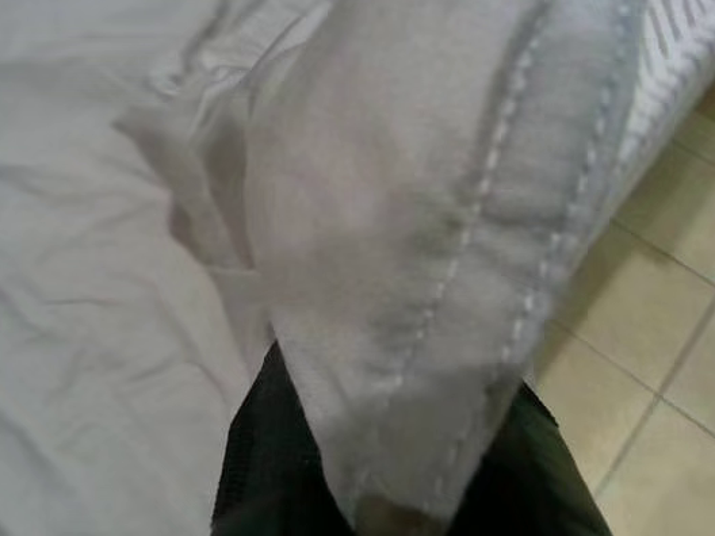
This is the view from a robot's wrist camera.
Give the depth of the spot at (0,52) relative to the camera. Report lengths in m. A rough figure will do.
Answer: 0.32
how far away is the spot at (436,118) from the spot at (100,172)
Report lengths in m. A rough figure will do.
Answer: 0.25
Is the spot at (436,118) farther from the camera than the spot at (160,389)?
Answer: no
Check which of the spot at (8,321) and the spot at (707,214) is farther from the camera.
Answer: spot at (707,214)
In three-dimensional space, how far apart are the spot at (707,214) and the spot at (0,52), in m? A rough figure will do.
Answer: 0.95
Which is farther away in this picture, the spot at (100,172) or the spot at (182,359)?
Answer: spot at (100,172)
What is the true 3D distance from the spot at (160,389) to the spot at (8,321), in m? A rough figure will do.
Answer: 0.08
